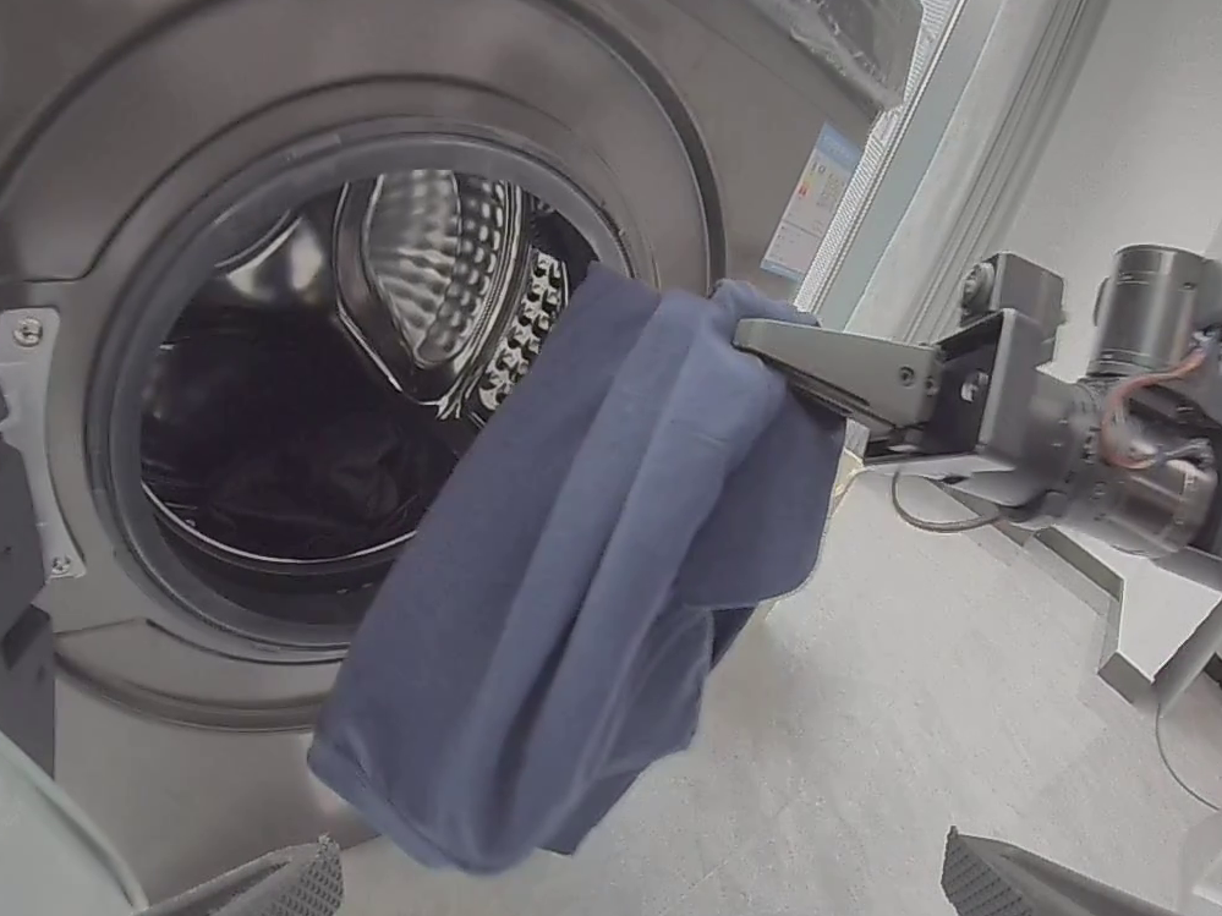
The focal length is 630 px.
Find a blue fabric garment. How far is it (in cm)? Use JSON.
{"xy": [650, 483], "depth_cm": 22.0}
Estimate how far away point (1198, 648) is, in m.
1.358
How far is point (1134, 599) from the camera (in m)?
1.775
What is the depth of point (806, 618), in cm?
123.9
